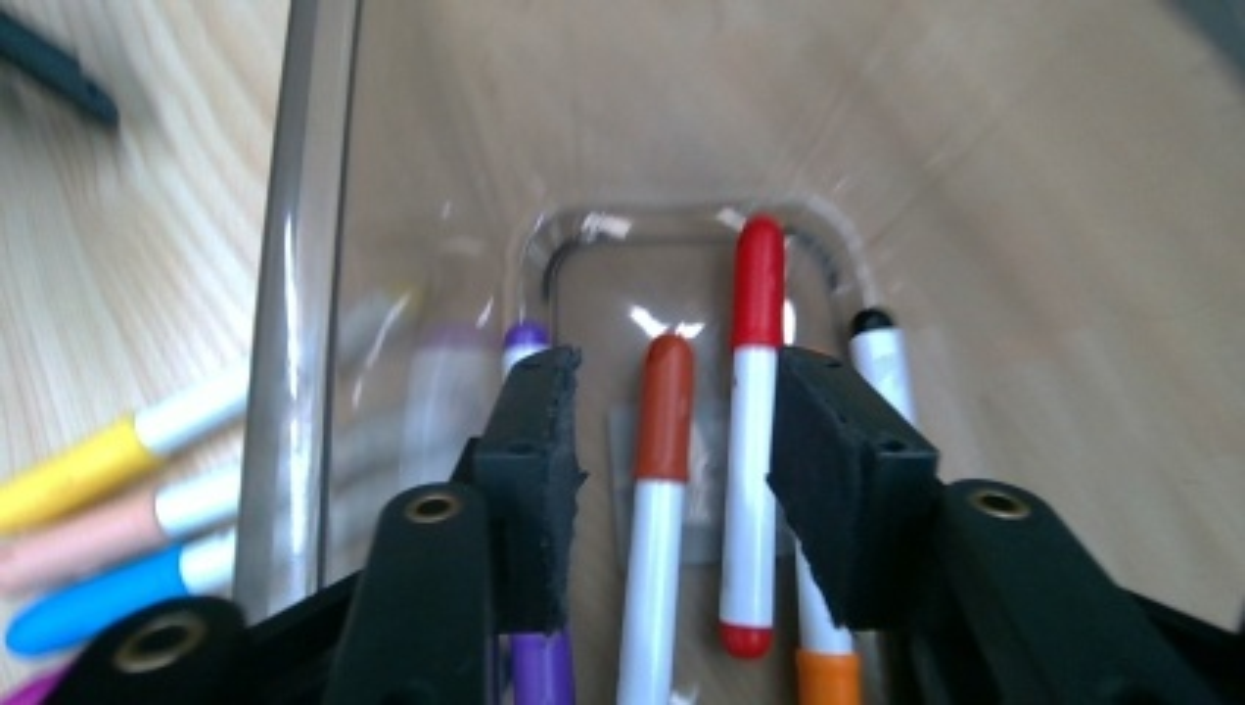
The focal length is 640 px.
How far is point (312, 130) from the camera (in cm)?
8.8
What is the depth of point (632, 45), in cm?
24.6
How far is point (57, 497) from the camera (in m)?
0.178
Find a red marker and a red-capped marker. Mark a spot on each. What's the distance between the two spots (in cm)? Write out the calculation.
Red marker: pixel (744, 609), depth: about 18.1 cm
Red-capped marker: pixel (647, 665), depth: about 17.3 cm
Offset in the image plane: about 3.0 cm
Depth offset = 18.1 - 17.3 = 0.8 cm
Distance = sqrt(offset in the image plane^2 + depth offset^2) = sqrt(3.0^2 + 0.8^2) = 3.1 cm
